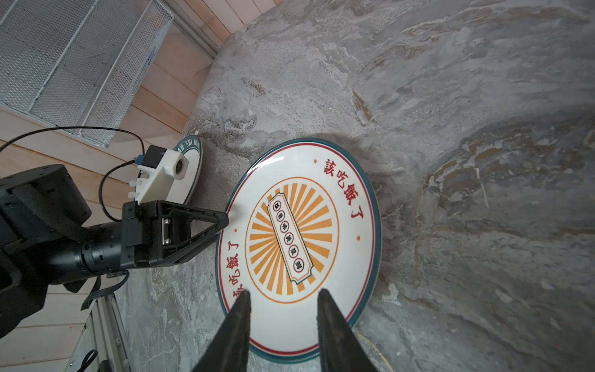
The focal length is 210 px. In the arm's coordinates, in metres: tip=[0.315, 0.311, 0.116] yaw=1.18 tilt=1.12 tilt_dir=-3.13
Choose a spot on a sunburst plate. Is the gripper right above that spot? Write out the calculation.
Sunburst plate: pixel (296, 238)
Spot straight below the gripper: (280, 301)
Gap right in the image ~ -0.055 m (as if seen from straight overhead; perspective puts the point's pixel right of the landing spot)
Gap up in the image ~ 0.056 m
Image right, in the arm's axes = (cos(yaw), sin(yaw)) = (cos(1.18), sin(1.18)) = (0.381, 0.925)
Image up, in the arm's axes = (-sin(yaw), cos(yaw)) = (-0.925, 0.381)
Move = gap right * image right + gap up * image up = -0.055 * (0.381, 0.925) + 0.056 * (-0.925, 0.381) = (-0.073, -0.030) m
New position = tip + move = (0.315, 0.311) + (-0.073, -0.030) = (0.242, 0.281) m
Distance to move = sqrt((-0.073)**2 + (-0.030)**2) = 0.079 m
Lined up (within 0.02 m)? 0.079 >= 0.02, so no
